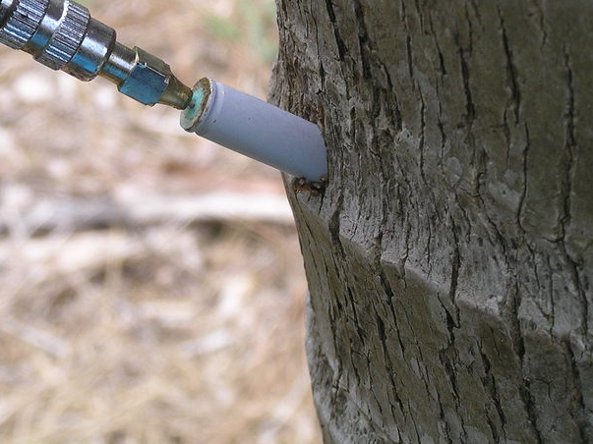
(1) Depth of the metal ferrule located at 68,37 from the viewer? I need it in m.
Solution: 0.327m
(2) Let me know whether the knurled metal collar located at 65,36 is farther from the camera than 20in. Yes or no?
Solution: No
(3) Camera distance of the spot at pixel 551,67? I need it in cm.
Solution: 25.1cm
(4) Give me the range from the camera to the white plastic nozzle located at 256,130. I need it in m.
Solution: 0.304m
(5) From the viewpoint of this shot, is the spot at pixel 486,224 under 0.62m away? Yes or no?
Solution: Yes
